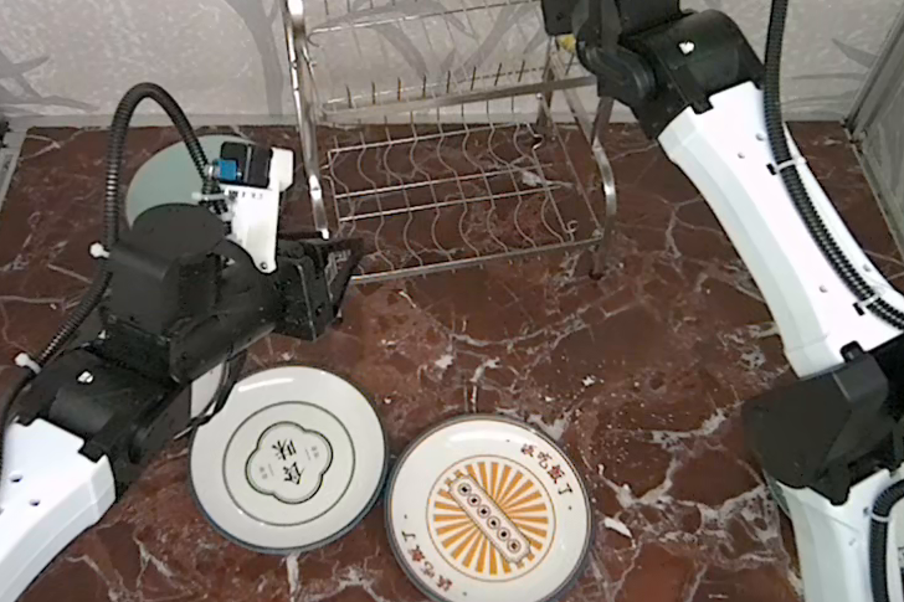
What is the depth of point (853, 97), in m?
1.26
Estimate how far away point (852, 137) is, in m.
1.26
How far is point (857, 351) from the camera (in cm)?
53.0
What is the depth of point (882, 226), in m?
1.14
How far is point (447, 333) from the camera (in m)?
1.03
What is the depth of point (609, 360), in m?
1.01
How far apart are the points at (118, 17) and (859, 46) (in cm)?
96.0
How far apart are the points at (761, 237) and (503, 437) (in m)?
0.44
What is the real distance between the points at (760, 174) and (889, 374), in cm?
15.8
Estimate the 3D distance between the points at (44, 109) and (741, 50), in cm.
97.9
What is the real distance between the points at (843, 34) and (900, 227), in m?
0.26
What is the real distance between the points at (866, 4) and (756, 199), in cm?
73.9
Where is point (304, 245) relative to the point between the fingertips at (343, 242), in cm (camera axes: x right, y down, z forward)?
-2.4, -0.2, -8.1
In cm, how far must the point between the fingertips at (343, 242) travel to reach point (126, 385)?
24.7
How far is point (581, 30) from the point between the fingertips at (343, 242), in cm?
25.6
